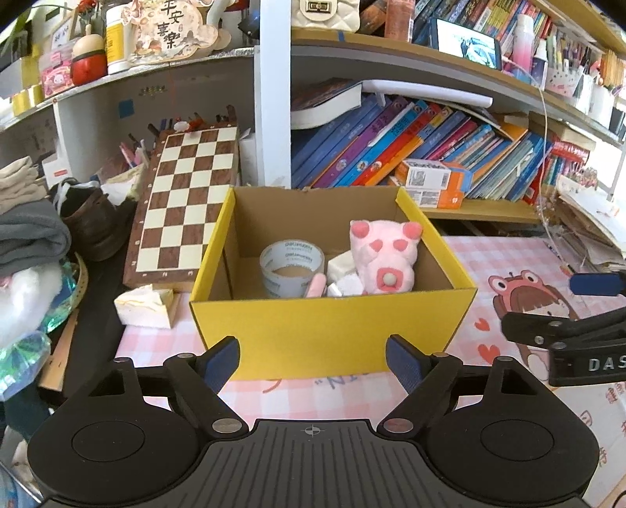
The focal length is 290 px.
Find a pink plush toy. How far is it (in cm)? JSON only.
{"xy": [383, 247], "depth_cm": 31.4}
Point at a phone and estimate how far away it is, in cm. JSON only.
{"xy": [459, 41], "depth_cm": 33.7}
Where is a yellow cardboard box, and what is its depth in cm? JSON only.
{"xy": [298, 337], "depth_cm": 23.8}
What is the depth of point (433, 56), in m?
0.32
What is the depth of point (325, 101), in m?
0.39
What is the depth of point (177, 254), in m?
0.34
